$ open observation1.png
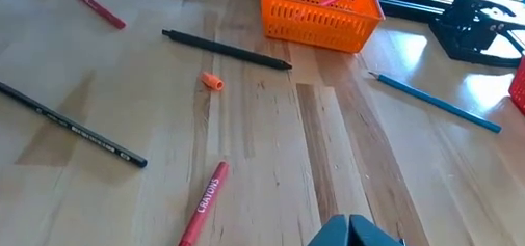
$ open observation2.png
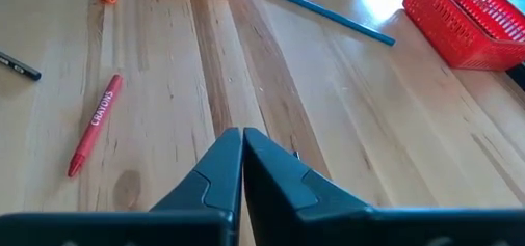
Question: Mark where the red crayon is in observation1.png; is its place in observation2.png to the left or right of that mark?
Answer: left

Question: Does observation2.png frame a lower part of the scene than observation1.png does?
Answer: yes

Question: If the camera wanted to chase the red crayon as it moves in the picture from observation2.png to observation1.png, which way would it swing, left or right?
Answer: right

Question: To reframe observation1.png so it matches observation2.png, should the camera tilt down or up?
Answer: down

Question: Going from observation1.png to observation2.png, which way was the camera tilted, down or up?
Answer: down

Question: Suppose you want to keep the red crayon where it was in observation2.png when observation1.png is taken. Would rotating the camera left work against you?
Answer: yes

